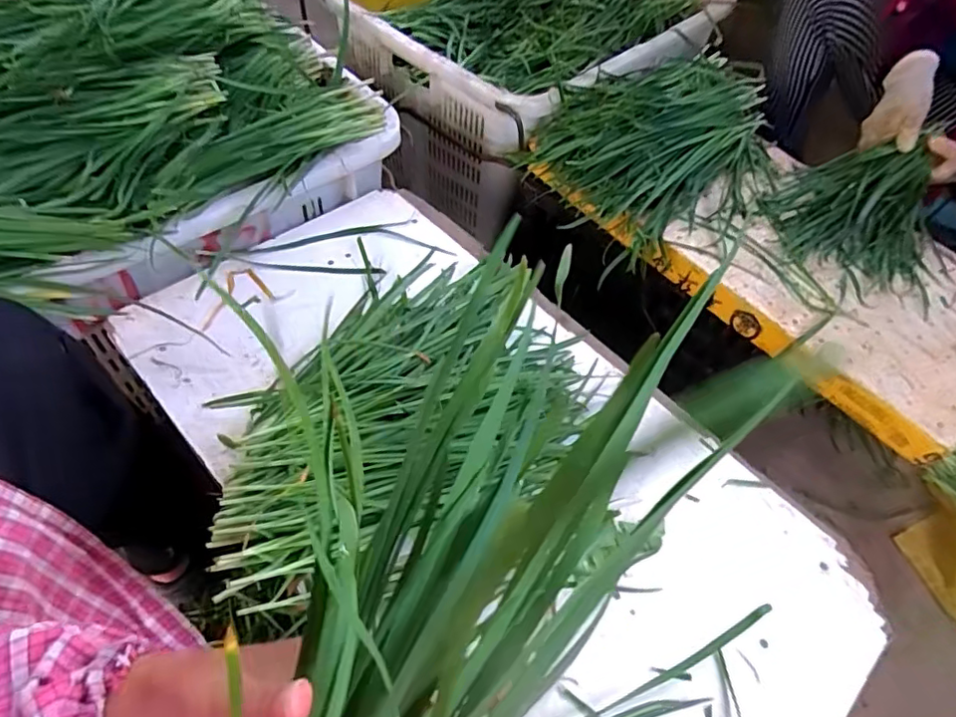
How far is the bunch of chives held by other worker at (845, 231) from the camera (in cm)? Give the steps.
Edges: (758, 212), (922, 212)
Real size ≈ 22.4 cm
Size in pixels = 922 − 758 = 164 px
Focal length ≈ 590 px
Depth = focal length × real size / size in pixels = 590 × 22.4 / 164 = 80.6 cm
